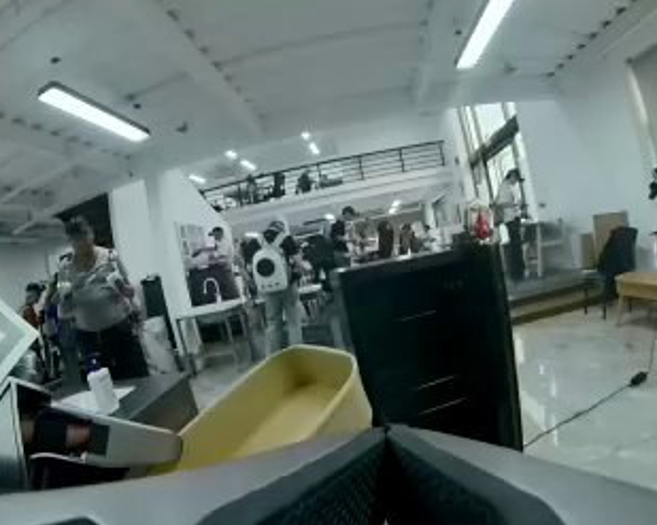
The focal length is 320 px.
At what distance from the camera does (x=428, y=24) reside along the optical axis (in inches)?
90.10

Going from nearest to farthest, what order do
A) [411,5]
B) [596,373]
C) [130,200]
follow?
[596,373], [411,5], [130,200]

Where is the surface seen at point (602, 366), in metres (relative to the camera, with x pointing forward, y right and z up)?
(1.636, 1.834, -0.718)

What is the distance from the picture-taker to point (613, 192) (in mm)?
2706

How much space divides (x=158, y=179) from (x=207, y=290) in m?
1.575

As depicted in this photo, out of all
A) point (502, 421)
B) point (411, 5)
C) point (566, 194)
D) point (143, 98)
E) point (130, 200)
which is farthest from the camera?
point (130, 200)

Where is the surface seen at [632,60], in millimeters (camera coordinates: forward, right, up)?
(2093, 3014, 2166)

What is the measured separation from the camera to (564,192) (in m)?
3.552

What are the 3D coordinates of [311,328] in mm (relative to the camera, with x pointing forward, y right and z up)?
(3865, -215, -794)

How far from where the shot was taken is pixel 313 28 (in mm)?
2292

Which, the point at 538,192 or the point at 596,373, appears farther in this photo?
the point at 538,192

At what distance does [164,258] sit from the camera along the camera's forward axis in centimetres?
404.5

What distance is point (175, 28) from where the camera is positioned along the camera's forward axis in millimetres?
1922

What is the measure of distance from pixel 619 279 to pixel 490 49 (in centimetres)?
263.4

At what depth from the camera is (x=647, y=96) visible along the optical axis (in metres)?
2.058

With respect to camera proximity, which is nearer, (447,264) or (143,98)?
(447,264)

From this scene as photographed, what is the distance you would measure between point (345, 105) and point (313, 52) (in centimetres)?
113.6

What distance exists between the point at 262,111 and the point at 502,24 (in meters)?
2.703

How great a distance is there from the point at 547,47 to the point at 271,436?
4.199 meters

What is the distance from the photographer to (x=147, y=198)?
405.4 centimetres

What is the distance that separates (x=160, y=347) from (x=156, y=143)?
8.209 feet

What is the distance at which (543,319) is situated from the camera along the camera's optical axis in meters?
2.875
